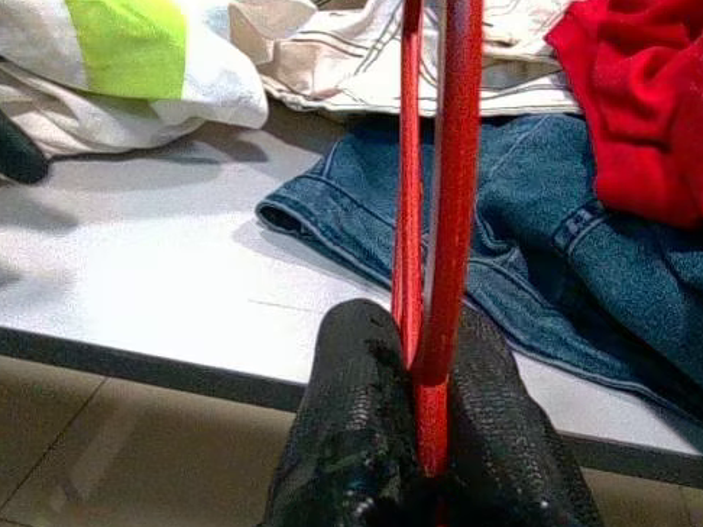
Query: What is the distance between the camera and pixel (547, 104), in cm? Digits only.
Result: 28.6
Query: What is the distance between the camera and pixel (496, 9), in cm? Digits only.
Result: 39.3
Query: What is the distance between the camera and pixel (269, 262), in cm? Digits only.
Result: 26.4
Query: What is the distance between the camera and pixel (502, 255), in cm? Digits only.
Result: 24.7
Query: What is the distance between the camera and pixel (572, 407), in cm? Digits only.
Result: 19.8
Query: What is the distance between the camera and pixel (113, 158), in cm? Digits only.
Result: 33.7
